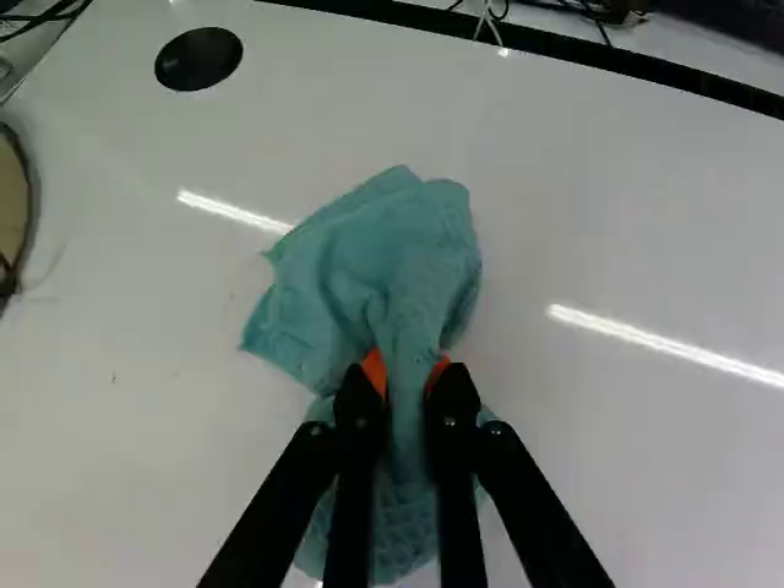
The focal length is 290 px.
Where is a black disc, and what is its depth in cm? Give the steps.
Pixel: (200, 58)
Edges: (156, 73), (242, 44)
Size in pixels = √((242 − 156)² + (73 − 44)²) = 91 px
Actual size ≈ 9.0 cm
Distance = focal length × actual size / size in pixels = 290 × 9.0 / 91 = 28.7 cm
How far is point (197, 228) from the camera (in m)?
0.24
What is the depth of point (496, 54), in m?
0.29
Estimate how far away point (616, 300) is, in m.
0.22
